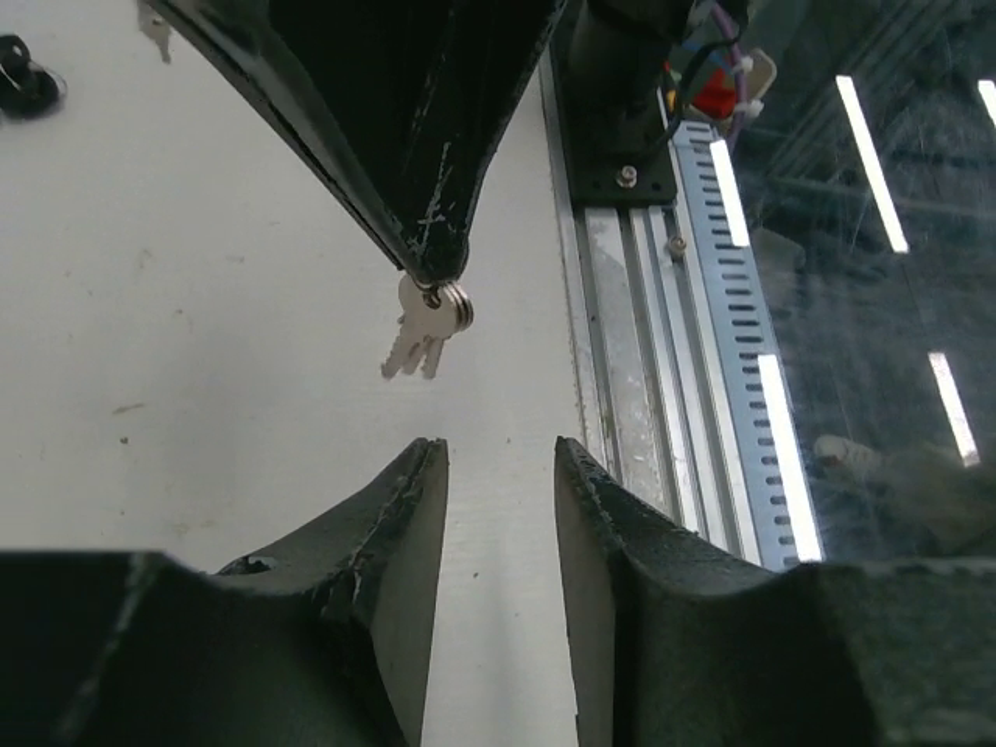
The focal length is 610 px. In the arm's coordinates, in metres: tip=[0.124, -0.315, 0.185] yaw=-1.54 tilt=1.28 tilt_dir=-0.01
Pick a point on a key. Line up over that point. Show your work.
Key: pixel (433, 315)
Spot straight below the gripper: (459, 545)
Offset right in the image ≈ -0.018 m
Offset up in the image ≈ 0.038 m
Image right, in the arm's axes = (cos(yaw), sin(yaw)) = (cos(-1.54), sin(-1.54)) = (0.031, -1.000)
Image up, in the arm's axes = (-sin(yaw), cos(yaw)) = (1.000, 0.031)
Move = offset right * image right + offset up * image up = -0.018 * (0.031, -1.000) + 0.038 * (1.000, 0.031) = (0.037, 0.019) m
Goal = tip + move = (0.124, -0.315) + (0.037, 0.019) = (0.161, -0.296) m
Distance to move = sqrt(0.037^2 + 0.019^2) = 0.042 m
Lined up before the move (within 0.02 m)? 0.042 >= 0.02, so no
